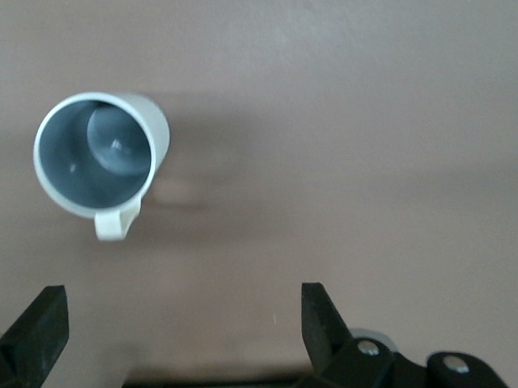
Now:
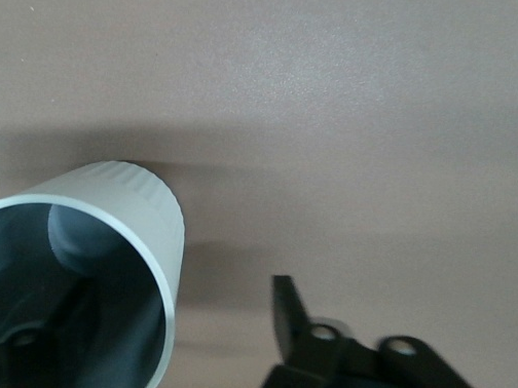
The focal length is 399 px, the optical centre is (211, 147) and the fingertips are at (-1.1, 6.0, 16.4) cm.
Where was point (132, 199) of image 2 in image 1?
[134, 96]
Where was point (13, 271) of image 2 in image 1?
[69, 149]
